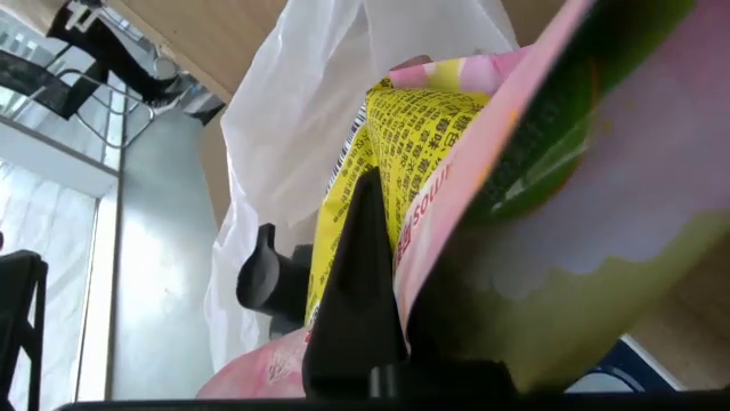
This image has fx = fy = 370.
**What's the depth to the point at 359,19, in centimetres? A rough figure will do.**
27 cm

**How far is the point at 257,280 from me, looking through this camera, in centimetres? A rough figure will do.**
18 cm

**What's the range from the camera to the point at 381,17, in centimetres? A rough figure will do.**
26 cm

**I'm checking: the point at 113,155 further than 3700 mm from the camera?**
No

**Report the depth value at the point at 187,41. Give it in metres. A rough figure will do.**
0.56 m

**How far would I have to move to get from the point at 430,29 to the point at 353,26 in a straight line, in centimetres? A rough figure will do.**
6 cm

